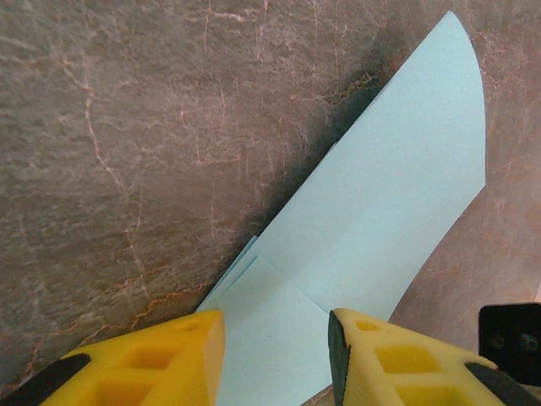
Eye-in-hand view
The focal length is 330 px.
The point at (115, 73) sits 6.5 cm from the camera.
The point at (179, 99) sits 7.4 cm from the camera.
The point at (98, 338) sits 7.4 cm from the camera.
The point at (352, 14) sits 10.6 cm from the camera.
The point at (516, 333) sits 18.0 cm from the camera.
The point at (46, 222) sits 6.2 cm from the camera.
